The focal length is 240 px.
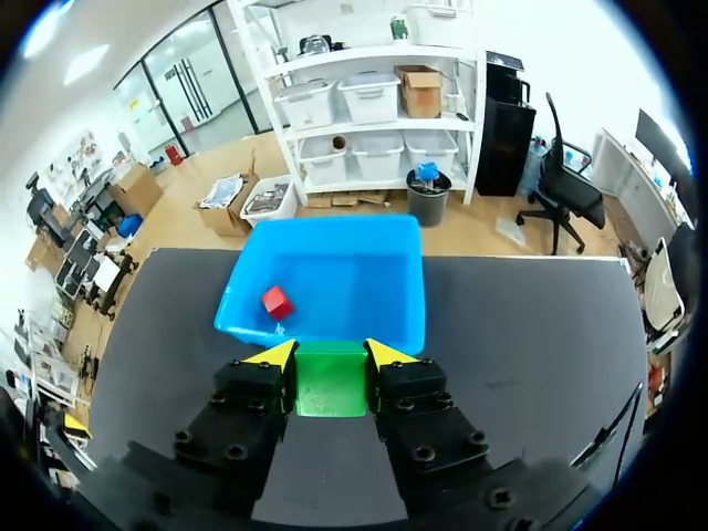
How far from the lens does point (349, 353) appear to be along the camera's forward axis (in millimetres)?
96

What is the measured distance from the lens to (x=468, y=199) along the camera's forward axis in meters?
1.314

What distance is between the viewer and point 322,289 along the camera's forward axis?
0.316 metres

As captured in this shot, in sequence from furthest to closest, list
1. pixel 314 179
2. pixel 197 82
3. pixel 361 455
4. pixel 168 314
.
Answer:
pixel 197 82 > pixel 314 179 > pixel 168 314 > pixel 361 455

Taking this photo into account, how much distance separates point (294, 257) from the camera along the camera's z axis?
14.08 inches

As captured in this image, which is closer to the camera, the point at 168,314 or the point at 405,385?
the point at 405,385

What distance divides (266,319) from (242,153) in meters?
2.790

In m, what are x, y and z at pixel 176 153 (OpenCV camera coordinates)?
(-2.713, -1.736, 2.861)

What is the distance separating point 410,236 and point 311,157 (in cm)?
126.2

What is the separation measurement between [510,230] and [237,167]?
2.560 m

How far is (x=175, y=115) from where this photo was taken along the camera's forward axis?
2490 mm

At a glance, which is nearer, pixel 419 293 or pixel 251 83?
pixel 419 293

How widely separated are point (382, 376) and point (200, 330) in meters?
0.341

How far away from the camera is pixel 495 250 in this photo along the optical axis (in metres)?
1.104

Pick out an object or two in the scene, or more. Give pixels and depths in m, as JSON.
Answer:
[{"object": "green cube", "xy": [330, 382], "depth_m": 0.091}, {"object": "red cube", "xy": [278, 302], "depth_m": 0.284}]

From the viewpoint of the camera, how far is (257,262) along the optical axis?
32.5 cm

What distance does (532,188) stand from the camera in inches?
48.19

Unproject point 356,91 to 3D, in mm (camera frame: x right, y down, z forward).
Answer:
(73, -784, 892)
